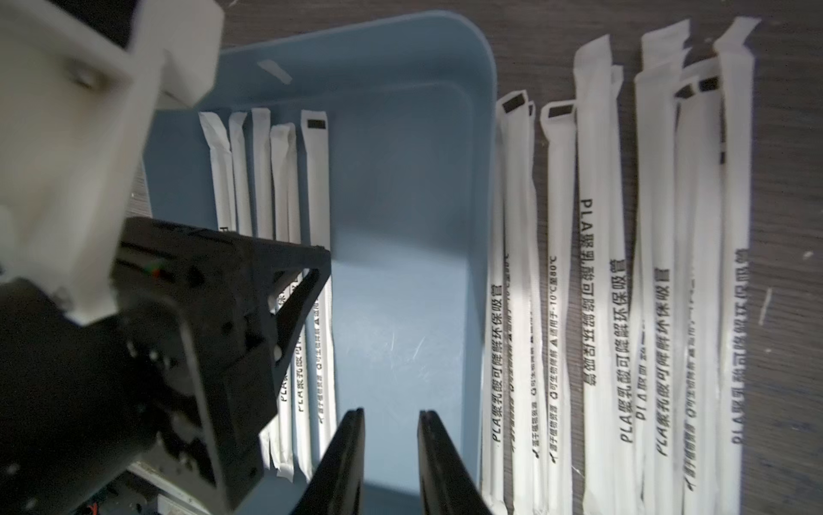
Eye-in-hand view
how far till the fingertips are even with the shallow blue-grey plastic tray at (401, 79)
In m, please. 0.106 m.
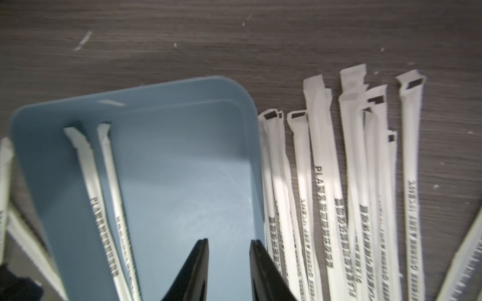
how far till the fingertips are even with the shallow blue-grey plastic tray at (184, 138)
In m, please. 0.070 m.
